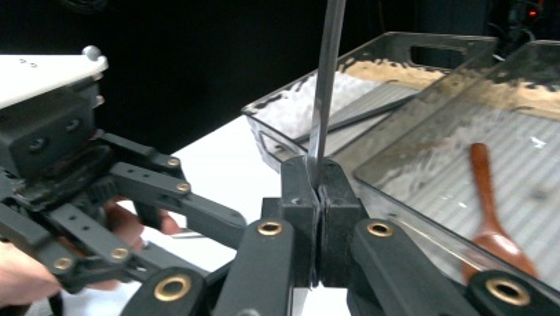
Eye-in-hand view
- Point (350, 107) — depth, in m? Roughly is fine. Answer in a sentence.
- The estimated depth of point (350, 107) from the camera is 0.44 m.
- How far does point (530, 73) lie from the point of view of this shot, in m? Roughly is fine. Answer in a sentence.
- Seen from the camera, point (530, 73) lies at a depth of 0.31 m.
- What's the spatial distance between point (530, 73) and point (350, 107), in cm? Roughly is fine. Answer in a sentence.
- Going straight from point (530, 73) to point (350, 107) covers 20 cm.
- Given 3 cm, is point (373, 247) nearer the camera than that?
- no
